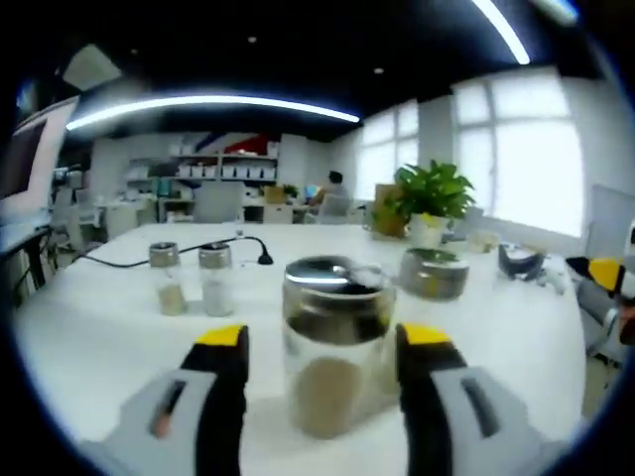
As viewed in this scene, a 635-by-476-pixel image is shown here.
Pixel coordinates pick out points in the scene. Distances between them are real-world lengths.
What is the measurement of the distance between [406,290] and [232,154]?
507.6 cm

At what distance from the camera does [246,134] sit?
447.8 centimetres

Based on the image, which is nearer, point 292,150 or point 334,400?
point 334,400

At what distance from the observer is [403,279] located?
13.5cm

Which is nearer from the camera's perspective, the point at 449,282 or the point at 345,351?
the point at 345,351

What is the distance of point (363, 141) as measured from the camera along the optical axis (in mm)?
3959

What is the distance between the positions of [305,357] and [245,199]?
3.016m

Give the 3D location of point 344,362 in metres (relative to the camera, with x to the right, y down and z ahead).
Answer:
(0.010, 0.058, 0.082)

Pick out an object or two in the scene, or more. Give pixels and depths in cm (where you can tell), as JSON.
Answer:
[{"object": "potted plant", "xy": [432, 203], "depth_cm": 73.8}, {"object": "black cable", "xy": [128, 265]}, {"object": "glass seasoning bottle", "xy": [335, 347]}, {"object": "round tin", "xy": [434, 274], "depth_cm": 11.9}, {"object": "white worktop", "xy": [100, 327]}]

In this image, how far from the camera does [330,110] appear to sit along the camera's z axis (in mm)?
3289

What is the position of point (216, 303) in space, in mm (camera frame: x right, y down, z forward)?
(-136, 87, 229)

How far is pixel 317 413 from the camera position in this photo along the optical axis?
8.9 cm

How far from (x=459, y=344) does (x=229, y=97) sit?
3852 millimetres

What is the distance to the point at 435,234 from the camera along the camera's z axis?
2.212ft

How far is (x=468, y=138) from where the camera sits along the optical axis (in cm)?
184.4

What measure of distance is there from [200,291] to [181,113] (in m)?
5.591

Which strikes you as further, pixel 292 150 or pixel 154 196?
pixel 292 150

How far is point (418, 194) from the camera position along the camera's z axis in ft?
2.489
